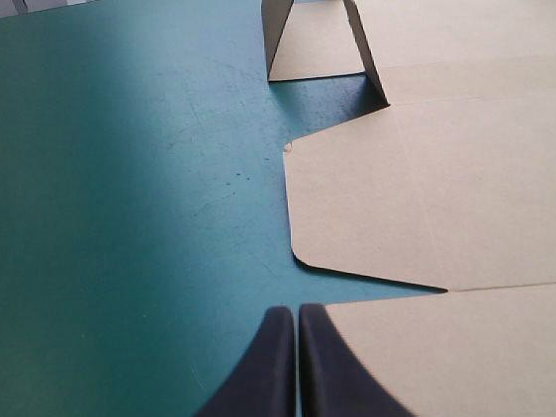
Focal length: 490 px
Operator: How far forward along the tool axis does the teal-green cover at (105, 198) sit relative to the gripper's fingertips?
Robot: 10.9 inches
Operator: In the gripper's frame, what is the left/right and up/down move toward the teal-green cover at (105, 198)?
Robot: 5.9 inches to the left and 2.3 inches down
